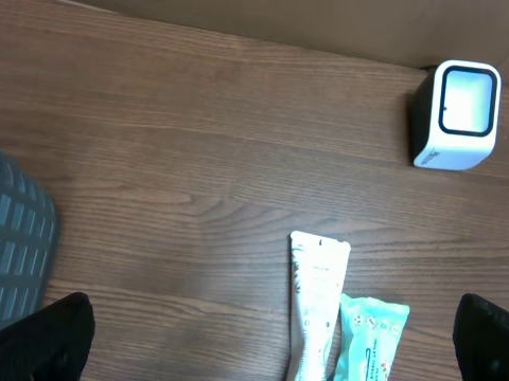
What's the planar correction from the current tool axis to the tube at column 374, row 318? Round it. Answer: 12 cm right; 23 cm down.
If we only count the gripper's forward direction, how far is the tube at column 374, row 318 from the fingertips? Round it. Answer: 21 cm.
